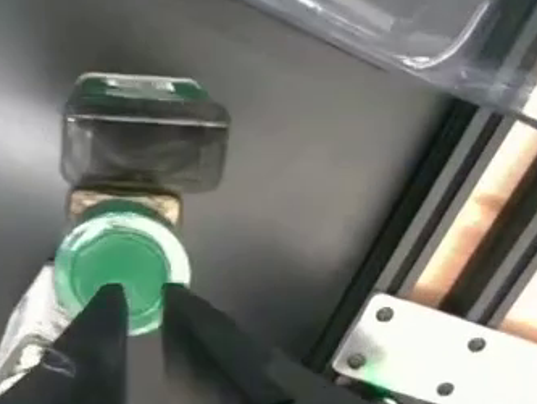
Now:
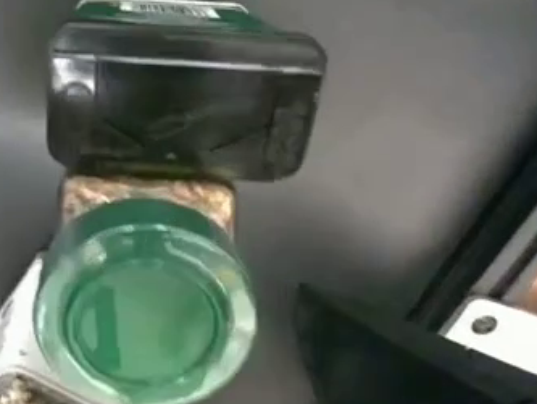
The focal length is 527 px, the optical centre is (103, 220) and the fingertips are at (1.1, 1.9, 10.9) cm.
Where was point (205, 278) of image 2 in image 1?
[160, 244]
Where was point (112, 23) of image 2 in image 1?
[102, 96]
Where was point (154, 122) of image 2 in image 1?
[126, 155]
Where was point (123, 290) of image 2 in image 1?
[111, 252]
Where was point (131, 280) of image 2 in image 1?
[115, 246]
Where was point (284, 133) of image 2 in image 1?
[207, 162]
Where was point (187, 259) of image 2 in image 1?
[148, 233]
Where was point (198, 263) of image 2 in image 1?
[155, 235]
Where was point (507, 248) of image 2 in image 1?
[394, 255]
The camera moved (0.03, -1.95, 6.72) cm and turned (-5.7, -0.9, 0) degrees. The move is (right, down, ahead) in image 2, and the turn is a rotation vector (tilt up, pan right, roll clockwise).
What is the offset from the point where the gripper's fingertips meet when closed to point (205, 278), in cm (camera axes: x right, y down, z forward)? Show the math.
Same point in image 1: (160, 244)
Lens distortion: small
With the camera's turn undone = (160, 244) rotated by (5.7, 0.9, 0) degrees = (168, 192)
Shift in y = 192 - 278 = -86 px
Pixels from centre = 192 - 220 = -28 px
Depth = (focal length × move down - pixels from centre × move ahead) / shift = (527 × (-1.95) - (-28) × 6.72) / (-86) = (-1027.65 - (-188.16)) / (-86) = -839.49 / (-86) = 9.8 cm
Right of the camera = (x - centre x) × depth / focal length = (205 - 103) × 9.8 / 527 = 1.9 cm
Down from the camera = (y - centre y) × depth / focal length = (278 - 220) × 9.8 / 527 = 1.1 cm
From the fingertips = (right, down, depth) - fingertips = (1.9, 1.1, 9.8) - (1.1, 1.9, 10.9) = (0.8, -0.8, -1.1) cm
Is that point where the fingertips would close? maybe
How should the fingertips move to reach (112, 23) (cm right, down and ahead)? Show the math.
Same point in image 1: (102, 96)
Lens distortion: small
With the camera's turn undone = (102, 96) rotated by (5.7, 0.9, 0) degrees = (110, 39)
Shift in y = 39 - 23 = 16 px
Pixels from centre = 39 - 220 = -181 px
Depth = (focal length × move down - pixels from centre × move ahead) / shift = (527 × (-1.95) - (-181) × 6.72) / 16 = (-1027.65 - (-1216.32)) / 16 = 188.67 / 16 = 11.8 cm
Right of the camera = (x - centre x) × depth / focal length = (112 - 103) × 11.8 / 527 = 0.2 cm
Down from the camera = (y - centre y) × depth / focal length = (23 - 220) × 11.8 / 527 = -4.4 cm
From the fingertips = (right, down, depth) - fingertips = (0.2, -4.4, 11.8) - (1.1, 1.9, 10.9) = (-0.9, -6.3, 0.9) cm
Is that point where the fingertips would close? no
